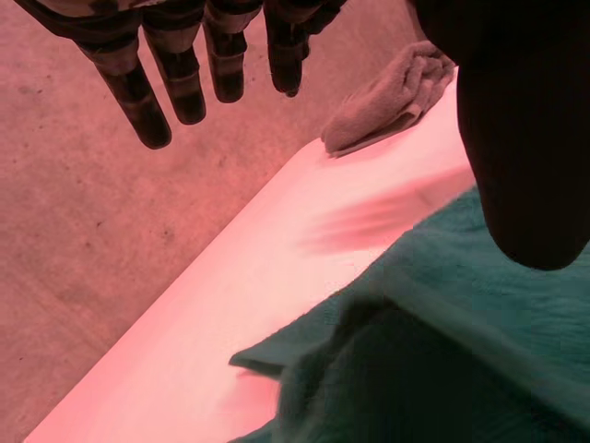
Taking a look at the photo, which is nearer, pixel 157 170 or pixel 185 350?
pixel 185 350

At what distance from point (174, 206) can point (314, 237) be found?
0.392 metres

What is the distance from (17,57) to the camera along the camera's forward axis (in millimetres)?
586

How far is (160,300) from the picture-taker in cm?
64.6

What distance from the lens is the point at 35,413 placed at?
0.531m

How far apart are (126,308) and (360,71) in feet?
3.312

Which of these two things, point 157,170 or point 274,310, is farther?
point 157,170

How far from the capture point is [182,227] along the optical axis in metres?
0.723

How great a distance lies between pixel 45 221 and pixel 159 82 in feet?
1.132

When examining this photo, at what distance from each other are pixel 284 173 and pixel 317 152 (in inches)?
3.95

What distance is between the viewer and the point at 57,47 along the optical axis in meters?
0.625

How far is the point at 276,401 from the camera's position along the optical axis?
0.252 m

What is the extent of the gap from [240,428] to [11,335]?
468mm

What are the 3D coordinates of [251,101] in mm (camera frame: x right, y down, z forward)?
(-109, -300, 883)

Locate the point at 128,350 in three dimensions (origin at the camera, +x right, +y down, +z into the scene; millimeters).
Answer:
(-251, 189, 540)

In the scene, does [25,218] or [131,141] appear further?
[131,141]

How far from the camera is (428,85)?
1.743 ft

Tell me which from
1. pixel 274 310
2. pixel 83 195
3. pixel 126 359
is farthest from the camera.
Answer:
pixel 83 195

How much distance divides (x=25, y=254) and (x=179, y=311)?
0.854 feet

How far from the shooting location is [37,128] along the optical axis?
0.587 metres

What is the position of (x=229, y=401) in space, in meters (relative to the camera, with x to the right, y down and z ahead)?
(-0.053, 0.141, 0.286)

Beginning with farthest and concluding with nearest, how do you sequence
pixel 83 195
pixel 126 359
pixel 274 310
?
pixel 83 195, pixel 126 359, pixel 274 310

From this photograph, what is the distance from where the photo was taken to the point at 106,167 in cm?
64.7
